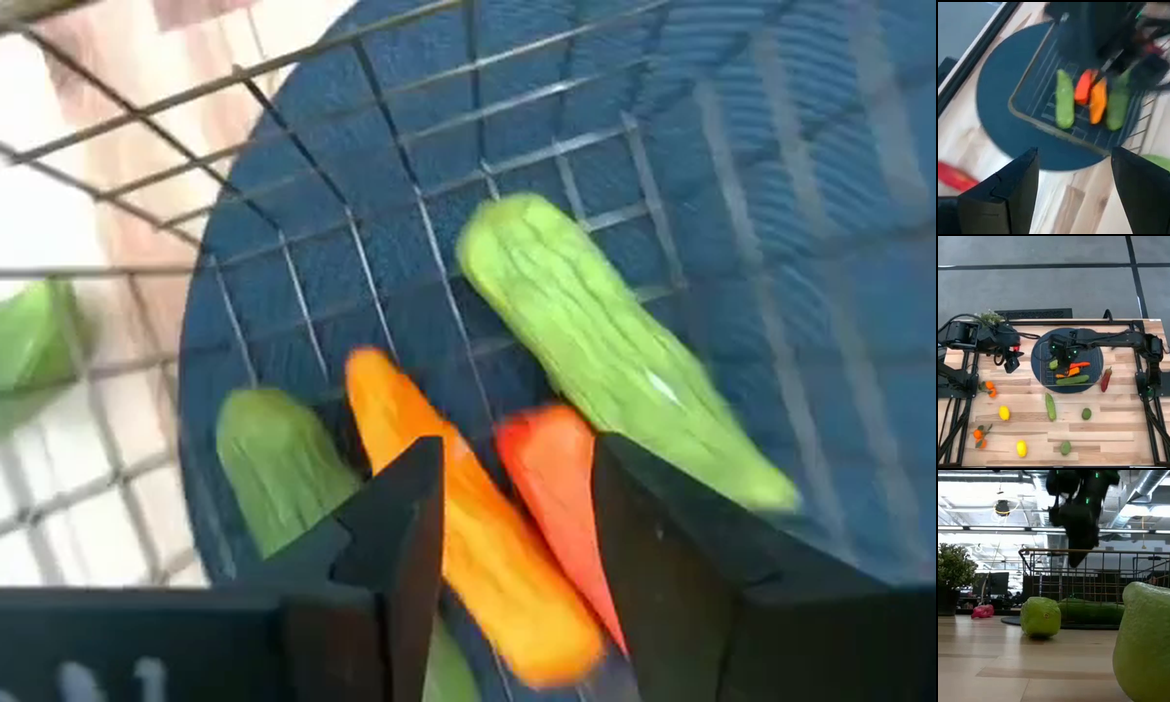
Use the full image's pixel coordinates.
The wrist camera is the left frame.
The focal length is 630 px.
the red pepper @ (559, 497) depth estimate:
20.0 centimetres.
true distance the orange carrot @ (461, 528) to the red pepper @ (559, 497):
3.3 centimetres.
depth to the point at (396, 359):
22.8 centimetres.
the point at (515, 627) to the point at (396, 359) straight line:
9.8 centimetres.
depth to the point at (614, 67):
22.1 centimetres.
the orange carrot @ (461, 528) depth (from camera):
20.4 centimetres.
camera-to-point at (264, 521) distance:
19.3 centimetres.
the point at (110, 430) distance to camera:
23.5 centimetres.
